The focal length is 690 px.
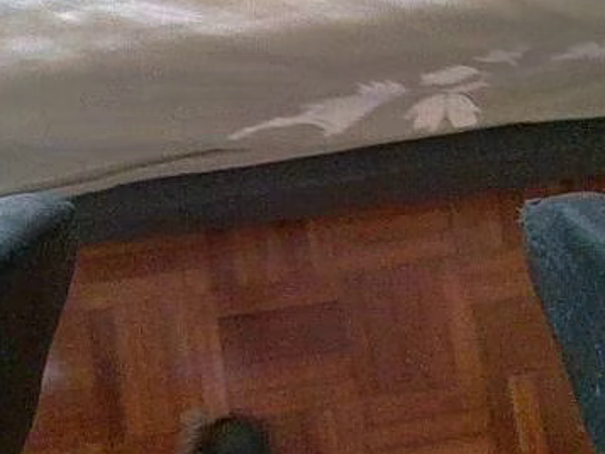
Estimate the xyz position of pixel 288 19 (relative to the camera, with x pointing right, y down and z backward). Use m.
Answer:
(-0.006, -0.094, -0.302)

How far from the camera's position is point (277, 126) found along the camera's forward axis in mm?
397

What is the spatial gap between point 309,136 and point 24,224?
341 millimetres

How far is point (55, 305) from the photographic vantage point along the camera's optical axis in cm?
9.0

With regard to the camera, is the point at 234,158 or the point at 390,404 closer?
the point at 234,158

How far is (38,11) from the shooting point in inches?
10.44

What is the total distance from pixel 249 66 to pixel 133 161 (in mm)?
112

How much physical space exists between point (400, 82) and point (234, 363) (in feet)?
1.391

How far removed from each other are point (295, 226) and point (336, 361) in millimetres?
148

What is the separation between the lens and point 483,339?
0.736m

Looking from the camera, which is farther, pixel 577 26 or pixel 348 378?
pixel 348 378

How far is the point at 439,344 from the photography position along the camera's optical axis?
73.3cm

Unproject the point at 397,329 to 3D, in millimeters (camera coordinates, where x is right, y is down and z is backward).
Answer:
(100, 108, -730)

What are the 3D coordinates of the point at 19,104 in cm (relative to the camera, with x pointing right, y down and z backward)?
(-13.3, -5.7, -30.8)

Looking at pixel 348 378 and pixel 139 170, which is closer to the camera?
pixel 139 170

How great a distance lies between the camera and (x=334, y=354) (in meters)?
0.724

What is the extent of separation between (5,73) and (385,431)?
560 millimetres

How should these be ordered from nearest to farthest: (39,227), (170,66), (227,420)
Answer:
1. (39,227)
2. (170,66)
3. (227,420)

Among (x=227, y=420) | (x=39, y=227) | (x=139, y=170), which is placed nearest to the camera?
(x=39, y=227)

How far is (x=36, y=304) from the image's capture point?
0.082 m

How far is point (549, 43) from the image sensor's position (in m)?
0.361

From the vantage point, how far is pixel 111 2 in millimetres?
271

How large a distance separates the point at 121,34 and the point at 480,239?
0.534 meters
